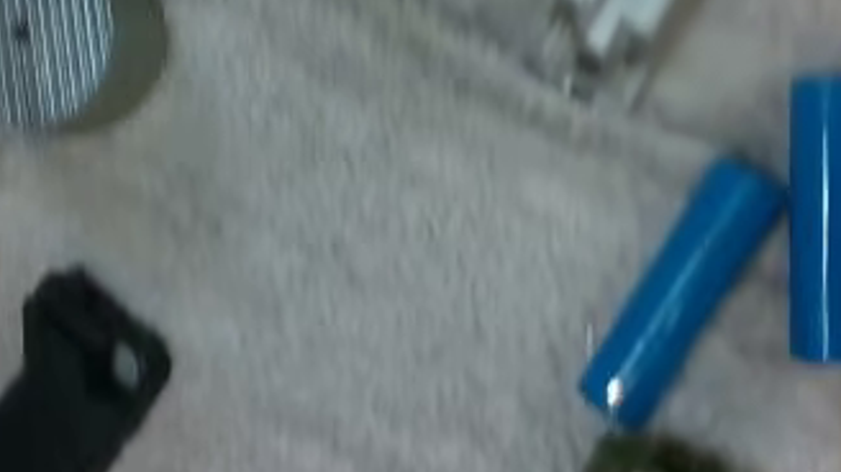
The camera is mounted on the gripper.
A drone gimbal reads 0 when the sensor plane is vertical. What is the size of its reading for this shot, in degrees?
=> 73
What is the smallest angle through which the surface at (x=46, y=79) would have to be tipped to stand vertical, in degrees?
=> 88
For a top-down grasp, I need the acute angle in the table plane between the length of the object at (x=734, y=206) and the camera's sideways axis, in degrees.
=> 58
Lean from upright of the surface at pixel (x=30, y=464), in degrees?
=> 82
